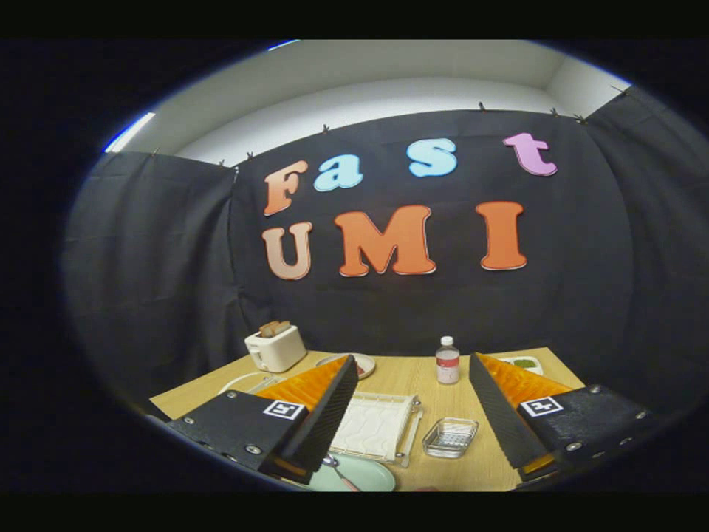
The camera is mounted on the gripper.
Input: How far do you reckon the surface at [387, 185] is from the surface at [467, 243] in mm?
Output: 369 millimeters.
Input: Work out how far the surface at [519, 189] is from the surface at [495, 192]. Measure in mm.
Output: 90 millimeters.
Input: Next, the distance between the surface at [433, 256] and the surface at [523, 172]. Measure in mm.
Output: 481 millimeters.
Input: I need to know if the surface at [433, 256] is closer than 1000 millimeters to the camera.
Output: Yes.
